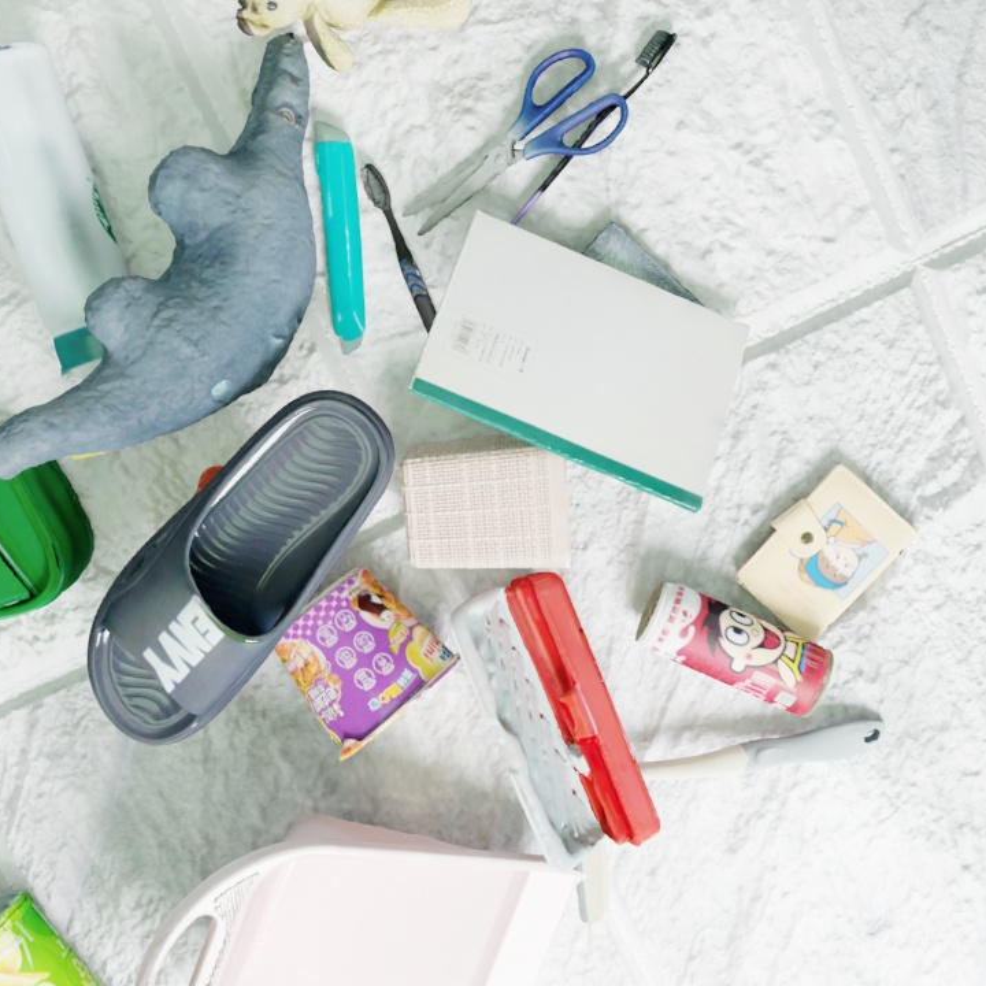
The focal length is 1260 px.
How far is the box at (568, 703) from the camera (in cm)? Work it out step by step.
Opposite edges: (520, 576), (632, 845)
Actual size across the view ≈ 20.5 cm
Apparent size = √((632 − 520)² + (845 − 576)²) = 291 px
Distance from the camera = focal length × actual size ÷ apparent size = 1260 × 20.5 ÷ 291 = 88.8 cm
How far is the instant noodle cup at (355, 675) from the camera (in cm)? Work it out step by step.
Opposite edges: (340, 759), (456, 655)
Actual size across the view ≈ 10.9 cm
Apparent size = √((456 − 340)² + (759 − 655)²) = 156 px
Distance from the camera = focal length × actual size ÷ apparent size = 1260 × 10.9 ÷ 156 = 88.0 cm
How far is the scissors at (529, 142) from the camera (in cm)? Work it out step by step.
Opposite edges: (419, 234), (595, 59)
Actual size across the view ≈ 17.1 cm
Apparent size = √((595 − 419)² + (234 − 59)²) = 248 px
Distance from the camera = focal length × actual size ÷ apparent size = 1260 × 17.1 ÷ 248 = 86.9 cm
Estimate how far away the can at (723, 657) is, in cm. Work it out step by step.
Opposite edges: (646, 608), (824, 687)
Actual size across the view ≈ 14.0 cm
Apparent size = √((824 − 646)² + (687 − 608)²) = 195 px
Distance from the camera = focal length × actual size ÷ apparent size = 1260 × 14.0 ÷ 195 = 90.5 cm
